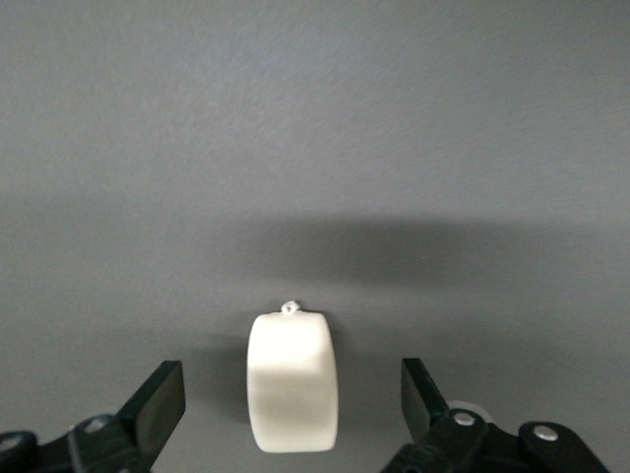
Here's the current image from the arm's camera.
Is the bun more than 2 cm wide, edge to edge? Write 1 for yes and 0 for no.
1
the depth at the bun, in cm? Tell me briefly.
The bun sits 15.5 cm from the camera.
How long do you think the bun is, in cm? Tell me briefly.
At its longest, the bun measures roughly 6.5 cm.
